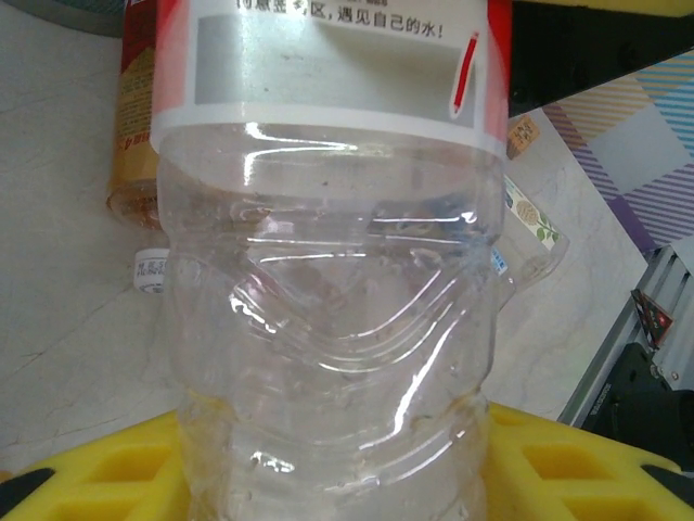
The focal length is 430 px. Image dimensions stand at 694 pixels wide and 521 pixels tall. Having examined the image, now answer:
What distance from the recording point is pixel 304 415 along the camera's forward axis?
0.064 meters

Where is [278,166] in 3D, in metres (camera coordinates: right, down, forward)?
(-0.009, -0.014, 0.064)

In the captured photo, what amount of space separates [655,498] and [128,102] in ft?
0.807

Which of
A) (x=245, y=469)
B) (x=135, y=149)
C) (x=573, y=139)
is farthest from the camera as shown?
(x=573, y=139)

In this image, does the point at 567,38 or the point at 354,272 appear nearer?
the point at 354,272

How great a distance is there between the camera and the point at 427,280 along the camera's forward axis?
6.7 centimetres

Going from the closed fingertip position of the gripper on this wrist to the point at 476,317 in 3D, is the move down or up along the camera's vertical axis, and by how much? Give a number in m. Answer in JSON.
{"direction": "up", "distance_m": 0.026}

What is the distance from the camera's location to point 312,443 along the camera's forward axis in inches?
2.49

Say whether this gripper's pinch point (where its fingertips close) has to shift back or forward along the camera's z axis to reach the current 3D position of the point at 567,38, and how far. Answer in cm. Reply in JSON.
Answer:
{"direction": "forward", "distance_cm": 2.2}

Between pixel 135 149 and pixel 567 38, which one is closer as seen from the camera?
pixel 567 38

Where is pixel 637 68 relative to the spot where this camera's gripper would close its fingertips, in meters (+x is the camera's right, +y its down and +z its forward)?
(0.072, -0.082, 0.010)

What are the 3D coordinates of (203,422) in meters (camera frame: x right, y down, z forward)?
(-0.022, 0.025, 0.067)

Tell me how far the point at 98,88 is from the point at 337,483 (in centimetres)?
29.1

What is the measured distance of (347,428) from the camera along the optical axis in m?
0.064

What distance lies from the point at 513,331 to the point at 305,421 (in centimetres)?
34.6

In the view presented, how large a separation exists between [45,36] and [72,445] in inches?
9.51

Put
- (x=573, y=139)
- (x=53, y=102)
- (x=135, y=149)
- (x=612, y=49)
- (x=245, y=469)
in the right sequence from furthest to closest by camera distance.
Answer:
1. (x=573, y=139)
2. (x=53, y=102)
3. (x=135, y=149)
4. (x=612, y=49)
5. (x=245, y=469)

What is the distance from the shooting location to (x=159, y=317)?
23.8 cm

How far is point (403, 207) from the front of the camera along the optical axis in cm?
6.5

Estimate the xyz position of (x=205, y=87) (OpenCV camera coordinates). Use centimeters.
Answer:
(-2.0, -2.6, 6.4)

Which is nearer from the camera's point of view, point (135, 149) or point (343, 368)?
point (343, 368)

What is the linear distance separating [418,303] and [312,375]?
0.77 inches

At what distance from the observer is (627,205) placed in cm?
58.7

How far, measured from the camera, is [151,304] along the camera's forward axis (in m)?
0.238

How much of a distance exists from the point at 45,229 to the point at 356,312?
0.228 meters

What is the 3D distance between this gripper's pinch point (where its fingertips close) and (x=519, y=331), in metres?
0.323

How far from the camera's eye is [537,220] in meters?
0.329
